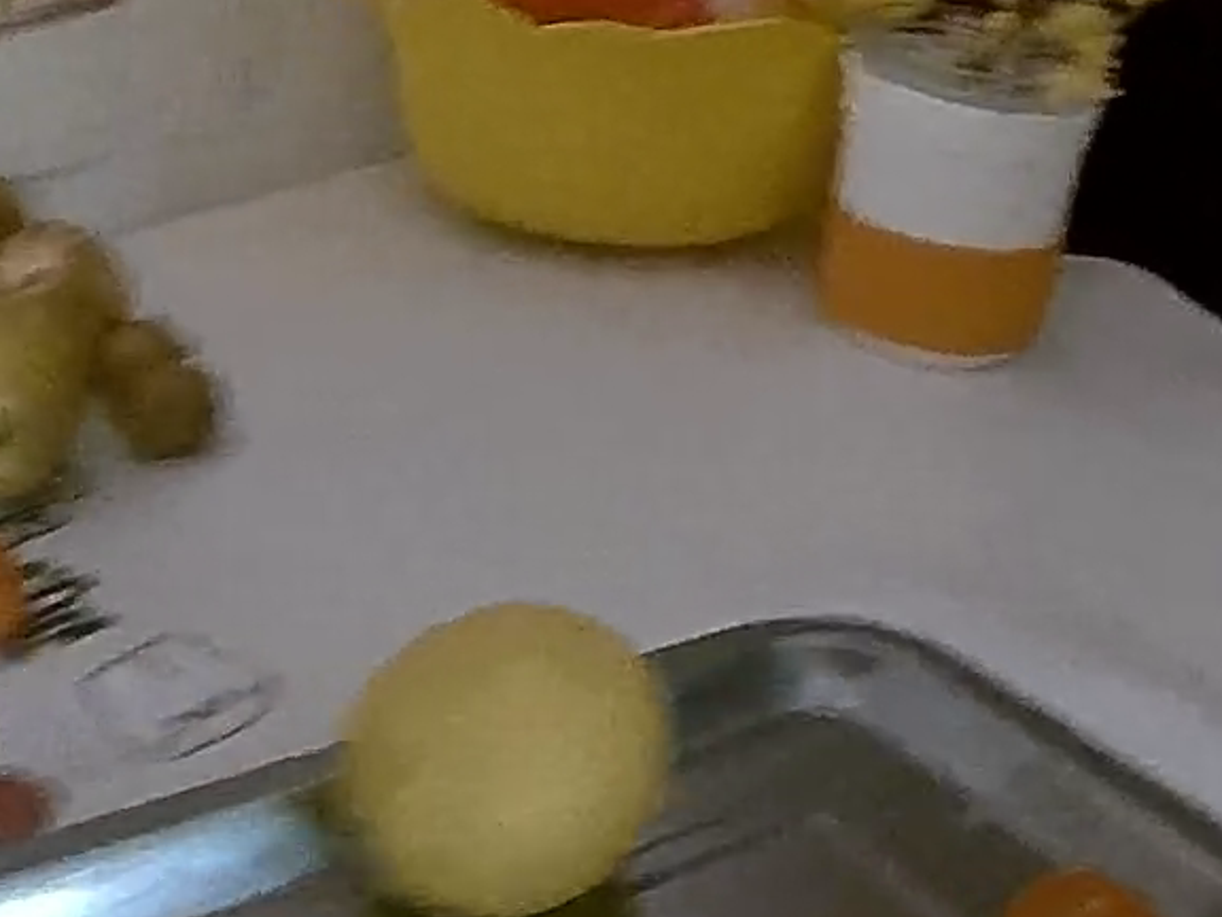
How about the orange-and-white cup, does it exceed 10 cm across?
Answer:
No
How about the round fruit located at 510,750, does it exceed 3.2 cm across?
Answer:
Yes
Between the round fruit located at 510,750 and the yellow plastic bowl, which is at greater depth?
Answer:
yellow plastic bowl
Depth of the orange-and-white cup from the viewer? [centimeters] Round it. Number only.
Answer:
48
